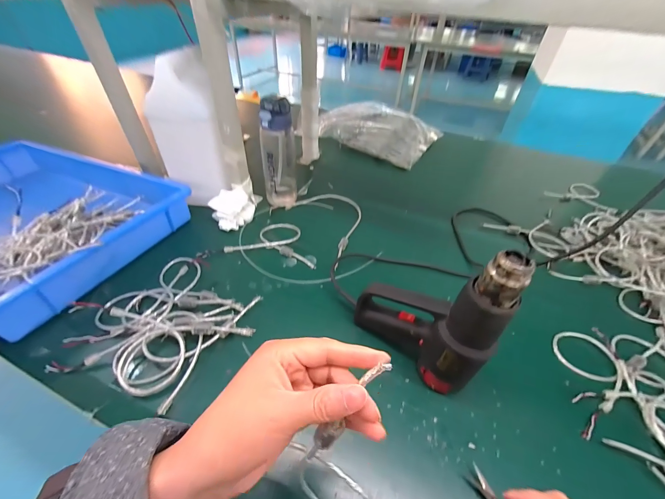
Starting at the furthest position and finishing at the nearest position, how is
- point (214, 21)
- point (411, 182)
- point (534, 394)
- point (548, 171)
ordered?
point (548, 171)
point (411, 182)
point (214, 21)
point (534, 394)

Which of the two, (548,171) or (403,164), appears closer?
(403,164)

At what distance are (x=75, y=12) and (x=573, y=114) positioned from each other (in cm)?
195.6

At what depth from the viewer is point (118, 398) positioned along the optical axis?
0.358 metres

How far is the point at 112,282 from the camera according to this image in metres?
0.491

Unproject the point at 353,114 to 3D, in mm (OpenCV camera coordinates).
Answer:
(82, -532, 1113)

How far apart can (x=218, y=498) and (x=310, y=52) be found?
830mm

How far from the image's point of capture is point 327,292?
1.672 ft

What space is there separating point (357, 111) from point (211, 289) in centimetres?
96.0

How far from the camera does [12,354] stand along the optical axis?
39.7cm

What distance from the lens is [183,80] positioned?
524mm

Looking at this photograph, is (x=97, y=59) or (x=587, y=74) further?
(x=587, y=74)

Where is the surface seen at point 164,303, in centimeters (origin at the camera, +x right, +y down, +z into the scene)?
(-26.9, 8.7, 45.1)

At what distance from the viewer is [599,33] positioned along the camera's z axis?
1.203 meters

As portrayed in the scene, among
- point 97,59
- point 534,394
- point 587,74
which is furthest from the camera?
point 587,74

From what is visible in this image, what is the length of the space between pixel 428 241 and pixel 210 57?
22.14 inches

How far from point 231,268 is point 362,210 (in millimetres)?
327

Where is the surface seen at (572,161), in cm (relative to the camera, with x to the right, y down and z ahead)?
(134.6, -49.5, 157.7)

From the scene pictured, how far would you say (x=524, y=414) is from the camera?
0.377 metres

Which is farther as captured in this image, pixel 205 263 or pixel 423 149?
pixel 423 149

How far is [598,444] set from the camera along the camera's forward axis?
1.133 feet

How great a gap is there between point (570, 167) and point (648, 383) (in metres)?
1.619

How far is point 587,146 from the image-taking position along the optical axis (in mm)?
1496
